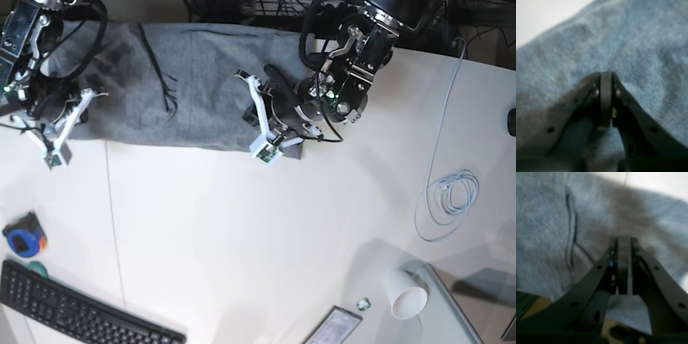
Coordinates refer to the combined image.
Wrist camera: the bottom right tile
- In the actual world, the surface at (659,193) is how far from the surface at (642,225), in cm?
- 4.4 centimetres
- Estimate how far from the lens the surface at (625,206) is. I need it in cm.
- 15.2 centimetres
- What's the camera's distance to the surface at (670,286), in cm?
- 6.1 centimetres
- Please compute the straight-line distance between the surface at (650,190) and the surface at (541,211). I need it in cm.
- 13.1 centimetres
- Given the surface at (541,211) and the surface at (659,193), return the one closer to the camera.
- The surface at (659,193)
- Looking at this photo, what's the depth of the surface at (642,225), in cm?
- 15.2 centimetres
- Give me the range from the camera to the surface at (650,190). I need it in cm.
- 14.9 centimetres
